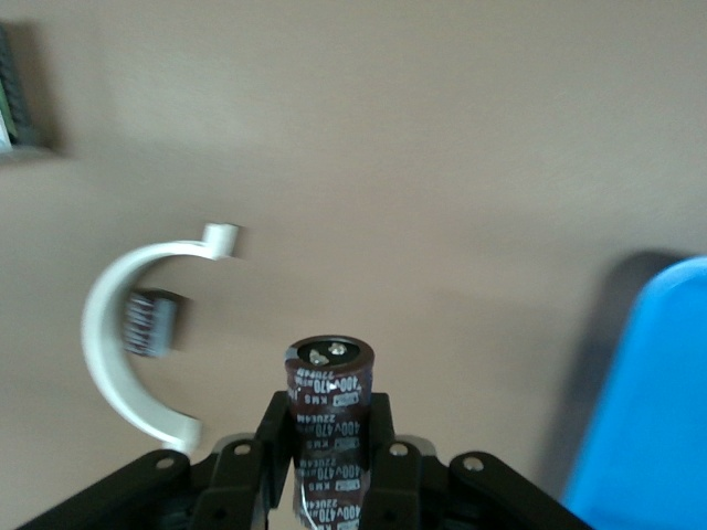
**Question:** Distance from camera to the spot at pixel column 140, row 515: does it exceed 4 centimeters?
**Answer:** yes

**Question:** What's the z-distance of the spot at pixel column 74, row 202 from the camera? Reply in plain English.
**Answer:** The spot at pixel column 74, row 202 is at a depth of 33.6 centimeters.

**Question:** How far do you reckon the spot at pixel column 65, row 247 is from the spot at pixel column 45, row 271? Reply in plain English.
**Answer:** The vector from the spot at pixel column 65, row 247 to the spot at pixel column 45, row 271 has a length of 2.9 centimeters.

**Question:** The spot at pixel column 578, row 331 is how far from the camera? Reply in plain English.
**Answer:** In camera coordinates, the spot at pixel column 578, row 331 has a depth of 31.5 centimeters.

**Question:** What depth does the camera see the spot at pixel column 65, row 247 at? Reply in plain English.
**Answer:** The distance from the camera to the spot at pixel column 65, row 247 is 34.5 centimeters.

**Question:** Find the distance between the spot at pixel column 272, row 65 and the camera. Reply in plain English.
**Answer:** The distance between the lens and the spot at pixel column 272, row 65 is 29.8 centimeters.

